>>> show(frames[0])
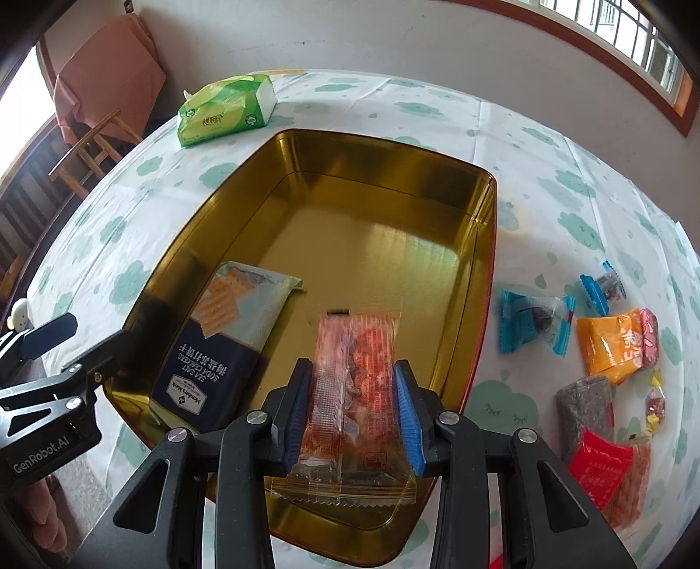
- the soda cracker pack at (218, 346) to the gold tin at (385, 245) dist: 13 cm.
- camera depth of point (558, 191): 23 cm.
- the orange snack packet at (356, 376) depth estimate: 11 cm.
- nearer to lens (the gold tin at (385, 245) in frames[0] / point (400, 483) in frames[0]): Point (400, 483) in frames[0].
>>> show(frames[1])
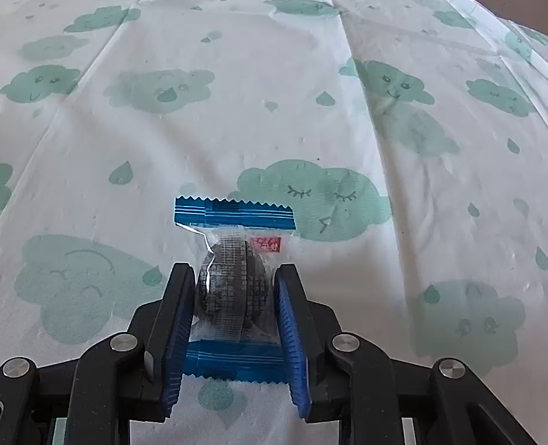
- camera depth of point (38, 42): 23 cm.
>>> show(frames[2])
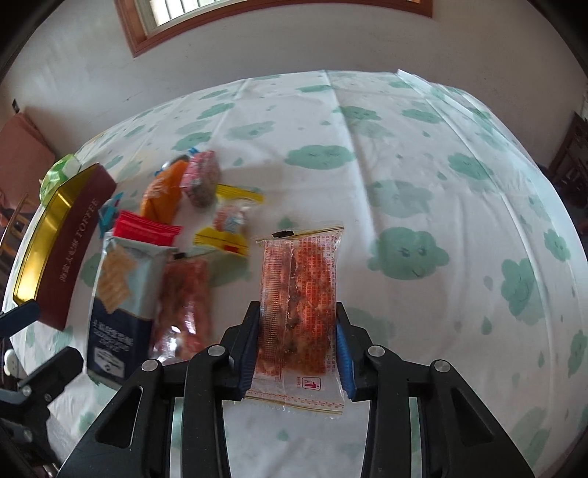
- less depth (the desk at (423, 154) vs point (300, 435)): Point (300, 435).
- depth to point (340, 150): 22 cm.
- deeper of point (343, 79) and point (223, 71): Point (223, 71).
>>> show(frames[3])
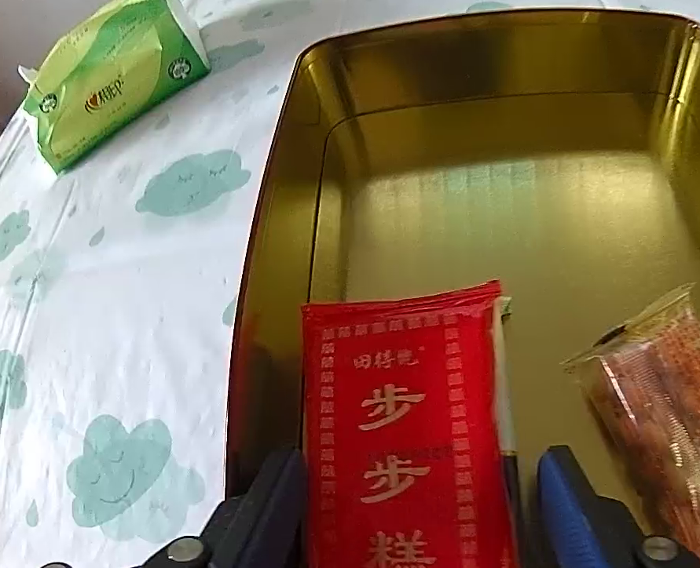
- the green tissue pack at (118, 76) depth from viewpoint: 27 cm.
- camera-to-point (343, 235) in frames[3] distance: 20 cm.
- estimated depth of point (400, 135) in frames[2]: 23 cm.
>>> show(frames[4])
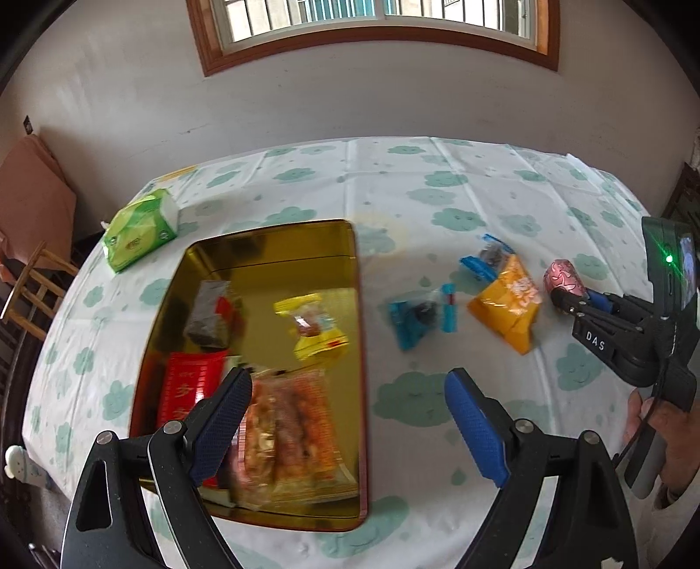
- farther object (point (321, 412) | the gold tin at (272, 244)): The gold tin at (272, 244).
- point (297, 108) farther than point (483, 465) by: 87 cm.
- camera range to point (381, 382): 20 cm.
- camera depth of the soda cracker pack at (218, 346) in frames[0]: 14 cm.
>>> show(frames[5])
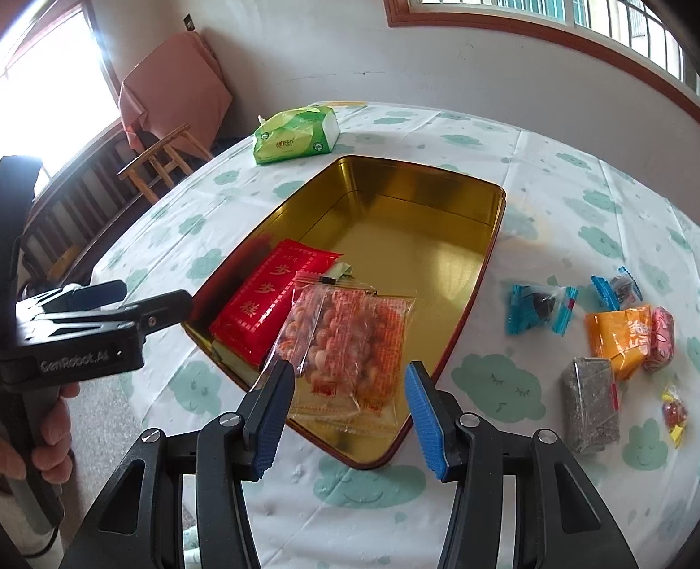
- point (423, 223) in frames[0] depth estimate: 20 cm.
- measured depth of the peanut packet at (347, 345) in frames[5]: 16 cm.
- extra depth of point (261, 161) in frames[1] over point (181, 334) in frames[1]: 8 cm.
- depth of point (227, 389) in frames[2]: 6 cm.
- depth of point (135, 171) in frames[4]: 112 cm.
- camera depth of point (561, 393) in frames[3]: 14 cm.
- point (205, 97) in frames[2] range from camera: 39 cm.
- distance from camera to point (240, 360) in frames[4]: 22 cm.
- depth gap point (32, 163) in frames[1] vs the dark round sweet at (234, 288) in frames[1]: 4 cm.
